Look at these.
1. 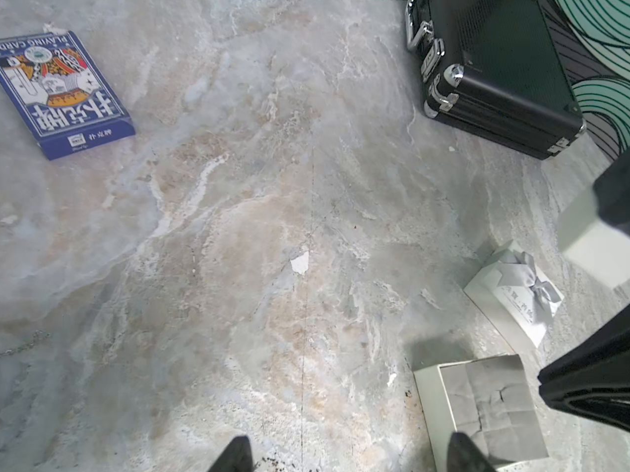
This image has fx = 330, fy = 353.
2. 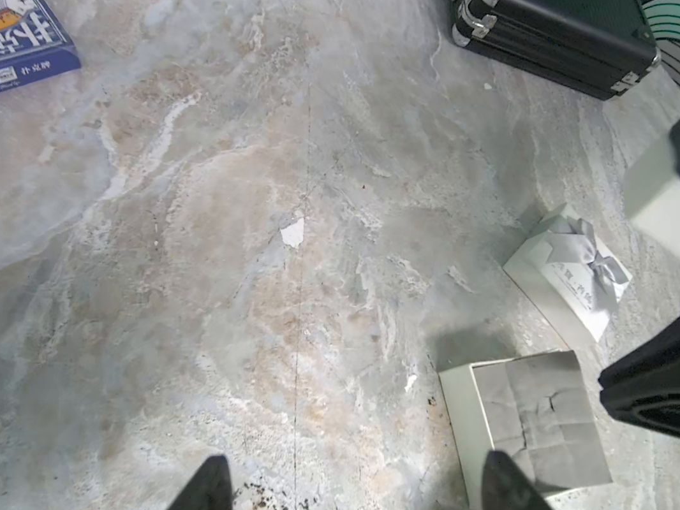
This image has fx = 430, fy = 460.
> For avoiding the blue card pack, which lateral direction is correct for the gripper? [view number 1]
Right.
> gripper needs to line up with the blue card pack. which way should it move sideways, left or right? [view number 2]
Left.
